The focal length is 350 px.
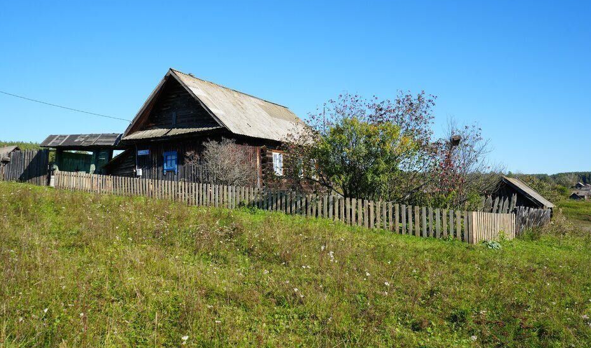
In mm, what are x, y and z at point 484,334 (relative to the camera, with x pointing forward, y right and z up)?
(4644, 2421, -2066)

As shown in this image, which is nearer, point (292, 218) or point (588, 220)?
point (292, 218)

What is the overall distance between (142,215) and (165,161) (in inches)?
420

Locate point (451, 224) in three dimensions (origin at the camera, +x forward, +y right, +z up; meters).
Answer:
(10.55, 4.57, -1.47)

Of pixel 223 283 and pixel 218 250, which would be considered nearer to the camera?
pixel 223 283

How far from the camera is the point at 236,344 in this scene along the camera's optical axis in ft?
12.6

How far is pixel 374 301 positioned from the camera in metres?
5.22

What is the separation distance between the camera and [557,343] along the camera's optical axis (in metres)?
4.52

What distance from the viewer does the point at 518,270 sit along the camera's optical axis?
7661mm

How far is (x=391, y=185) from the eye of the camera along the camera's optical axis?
1292cm

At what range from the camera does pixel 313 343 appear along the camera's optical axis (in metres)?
4.00

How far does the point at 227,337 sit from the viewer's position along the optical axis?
153 inches

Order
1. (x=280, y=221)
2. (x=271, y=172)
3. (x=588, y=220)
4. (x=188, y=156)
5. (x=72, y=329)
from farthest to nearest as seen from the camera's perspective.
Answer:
(x=588, y=220), (x=188, y=156), (x=271, y=172), (x=280, y=221), (x=72, y=329)

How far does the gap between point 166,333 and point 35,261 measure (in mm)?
2702

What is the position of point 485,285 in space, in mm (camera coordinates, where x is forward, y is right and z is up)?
(6299, 3296, -1939)

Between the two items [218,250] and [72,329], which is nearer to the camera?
[72,329]

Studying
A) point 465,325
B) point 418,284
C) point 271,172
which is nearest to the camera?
point 465,325

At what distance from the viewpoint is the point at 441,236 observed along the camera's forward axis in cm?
1068

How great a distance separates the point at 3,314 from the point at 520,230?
1614cm

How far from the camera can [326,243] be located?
8.01m

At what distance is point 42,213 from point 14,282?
4.96 m

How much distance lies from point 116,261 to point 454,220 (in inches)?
363

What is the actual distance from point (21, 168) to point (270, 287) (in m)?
22.1
